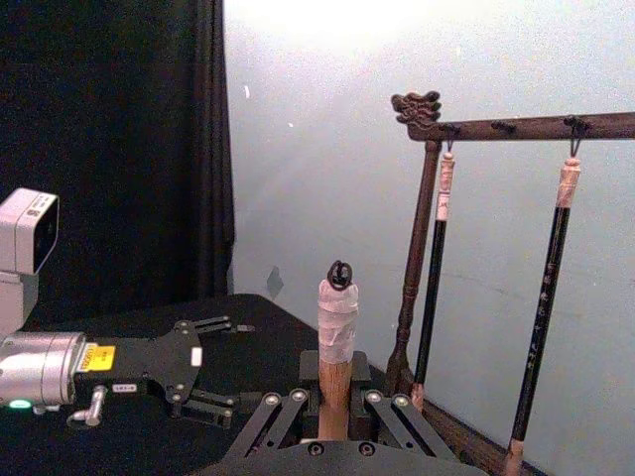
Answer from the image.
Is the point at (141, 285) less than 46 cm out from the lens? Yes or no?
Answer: No.
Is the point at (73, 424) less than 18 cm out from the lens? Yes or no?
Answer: No.
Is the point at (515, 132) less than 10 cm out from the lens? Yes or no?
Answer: No.
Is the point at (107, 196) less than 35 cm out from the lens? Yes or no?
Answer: No.
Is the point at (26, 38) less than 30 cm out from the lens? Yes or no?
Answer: No.
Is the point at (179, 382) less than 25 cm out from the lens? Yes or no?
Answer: No.
